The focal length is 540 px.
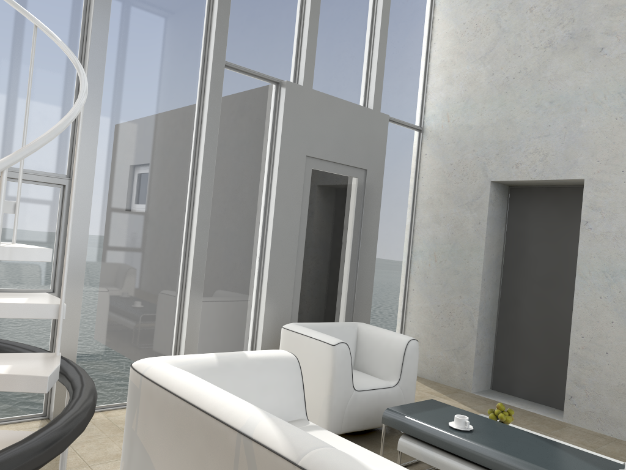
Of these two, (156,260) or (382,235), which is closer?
(156,260)

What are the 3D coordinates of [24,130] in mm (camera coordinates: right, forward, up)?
(-1388, 2605, 504)

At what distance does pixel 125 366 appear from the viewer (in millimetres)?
3979

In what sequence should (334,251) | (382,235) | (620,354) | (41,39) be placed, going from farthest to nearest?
(382,235)
(334,251)
(620,354)
(41,39)

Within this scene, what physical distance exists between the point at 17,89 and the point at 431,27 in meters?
4.37

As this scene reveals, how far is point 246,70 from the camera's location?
449cm

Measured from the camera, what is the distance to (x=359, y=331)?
14.3 ft

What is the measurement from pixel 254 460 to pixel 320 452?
0.86 ft

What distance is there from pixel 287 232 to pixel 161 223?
1140 mm

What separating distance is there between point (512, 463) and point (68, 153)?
3.25 m

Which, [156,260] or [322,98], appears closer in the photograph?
[156,260]

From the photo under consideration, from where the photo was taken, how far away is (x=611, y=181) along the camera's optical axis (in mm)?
4529

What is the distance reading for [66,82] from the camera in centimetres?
361

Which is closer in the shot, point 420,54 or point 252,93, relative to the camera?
point 252,93

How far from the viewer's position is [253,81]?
458 cm

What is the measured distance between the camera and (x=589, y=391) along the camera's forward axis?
4.53m

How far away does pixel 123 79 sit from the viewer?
3855 millimetres

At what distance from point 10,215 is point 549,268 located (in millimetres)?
4577

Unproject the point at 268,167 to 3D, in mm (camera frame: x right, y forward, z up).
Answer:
(-391, 4721, 583)

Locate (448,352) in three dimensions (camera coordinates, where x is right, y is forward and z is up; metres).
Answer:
(1.39, 5.58, -1.21)

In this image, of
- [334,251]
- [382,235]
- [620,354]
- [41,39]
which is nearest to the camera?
[41,39]

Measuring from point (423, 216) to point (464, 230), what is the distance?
539 mm

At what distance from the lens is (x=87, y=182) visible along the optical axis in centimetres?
362
